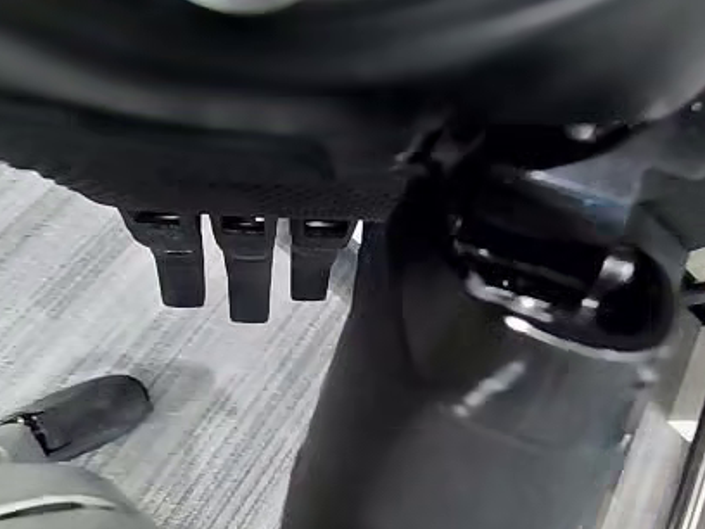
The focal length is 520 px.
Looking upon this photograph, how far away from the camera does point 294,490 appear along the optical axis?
0.093 meters

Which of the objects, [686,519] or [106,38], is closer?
[106,38]

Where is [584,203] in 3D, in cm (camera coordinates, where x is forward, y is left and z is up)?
(7.1, -3.0, 0.8)

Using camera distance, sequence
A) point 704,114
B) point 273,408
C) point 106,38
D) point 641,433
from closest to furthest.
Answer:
point 106,38, point 704,114, point 273,408, point 641,433

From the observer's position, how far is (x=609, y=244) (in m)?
0.070

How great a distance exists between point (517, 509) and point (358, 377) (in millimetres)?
28

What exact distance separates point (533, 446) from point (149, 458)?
0.589 m

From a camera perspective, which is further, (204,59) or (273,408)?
(273,408)

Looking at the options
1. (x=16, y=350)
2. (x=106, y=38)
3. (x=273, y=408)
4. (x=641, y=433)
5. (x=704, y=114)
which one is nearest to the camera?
(x=106, y=38)

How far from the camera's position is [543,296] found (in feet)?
0.219

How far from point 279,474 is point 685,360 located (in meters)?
0.679

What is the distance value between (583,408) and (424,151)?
0.122 ft

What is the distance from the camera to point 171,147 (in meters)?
0.064

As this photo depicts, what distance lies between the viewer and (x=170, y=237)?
0.140 meters

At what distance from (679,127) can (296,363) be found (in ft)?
1.993

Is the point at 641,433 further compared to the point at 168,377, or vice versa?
the point at 641,433

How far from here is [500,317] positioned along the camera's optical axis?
0.064 metres

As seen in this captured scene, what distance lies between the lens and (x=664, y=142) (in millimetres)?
70

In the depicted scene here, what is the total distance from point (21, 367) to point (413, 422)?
601mm

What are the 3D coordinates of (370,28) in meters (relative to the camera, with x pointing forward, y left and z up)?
(0.051, -0.002, 0.022)

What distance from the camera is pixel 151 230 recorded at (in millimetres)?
132

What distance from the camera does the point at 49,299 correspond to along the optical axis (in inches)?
22.10

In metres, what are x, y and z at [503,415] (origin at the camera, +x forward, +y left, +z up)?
(0.066, -0.019, -0.019)
